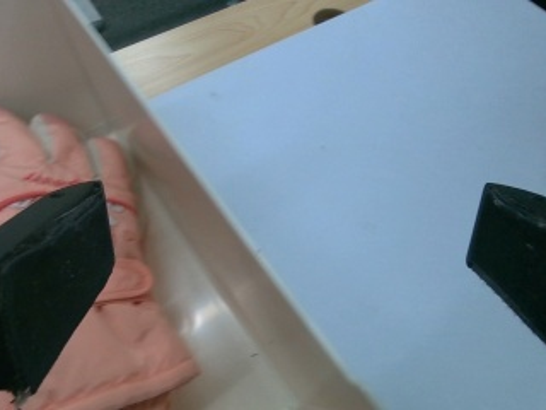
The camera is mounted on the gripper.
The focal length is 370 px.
> What's the distance from my viewpoint to the glove at pixel <9, 163>?
roughly 193 mm
> Checking: how far is the spot at pixel <311, 195> from my camera right now?
roughly 308 mm
> Tell me how far into the scene the spot at pixel <343, 210> sits, measured from the camera.
roughly 304 mm
